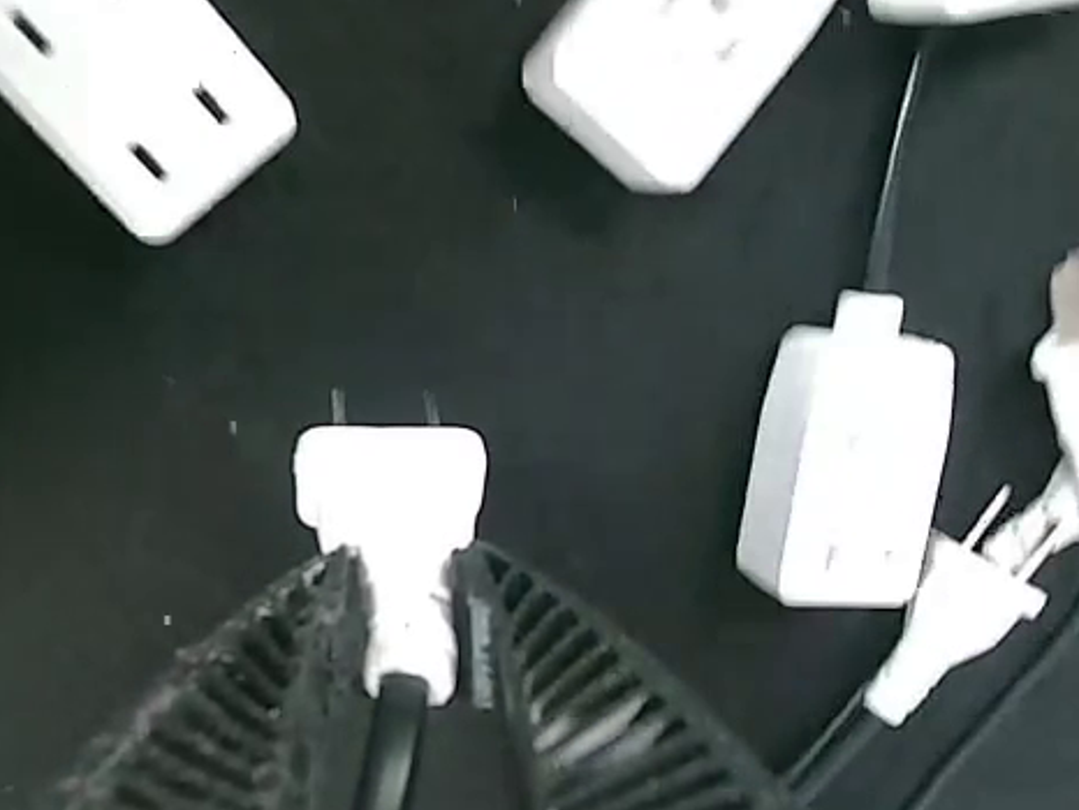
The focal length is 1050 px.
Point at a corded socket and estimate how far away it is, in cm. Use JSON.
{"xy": [843, 470], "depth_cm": 19.0}
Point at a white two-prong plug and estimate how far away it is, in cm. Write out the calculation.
Position in the image: (390, 491)
Endpoints: (365, 685), (393, 428)
Size in the image = √((393 − 365)² + (685 − 428)²) = 259 px
Physical size ≈ 3.2 cm
Depth = focal length × physical size ÷ size in the image = 1050 × 3.2 ÷ 259 = 13.0 cm
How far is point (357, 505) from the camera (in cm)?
13.4
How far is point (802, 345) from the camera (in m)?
0.193
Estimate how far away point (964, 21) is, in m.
0.185
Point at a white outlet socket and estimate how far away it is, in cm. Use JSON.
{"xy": [103, 65], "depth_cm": 14.5}
